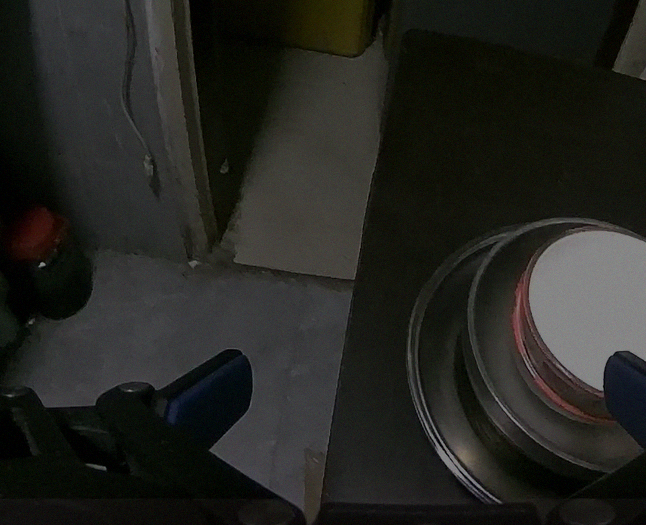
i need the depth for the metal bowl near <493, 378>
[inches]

It's 7.6 inches away.

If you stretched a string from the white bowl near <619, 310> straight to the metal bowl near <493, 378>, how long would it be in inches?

Just about 2.2 inches.

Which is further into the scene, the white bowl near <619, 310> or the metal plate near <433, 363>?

Probably the metal plate.

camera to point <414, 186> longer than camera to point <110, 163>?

no

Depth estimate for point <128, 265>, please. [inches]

Roughly 46.2 inches from the viewpoint.

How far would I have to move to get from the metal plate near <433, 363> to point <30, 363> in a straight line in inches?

Just about 41.5 inches.

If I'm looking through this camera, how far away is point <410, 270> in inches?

I'd say 11.2 inches.

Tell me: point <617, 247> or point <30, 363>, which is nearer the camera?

Point <617, 247> is the nearer one.

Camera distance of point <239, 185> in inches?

The depth is 50.3 inches.

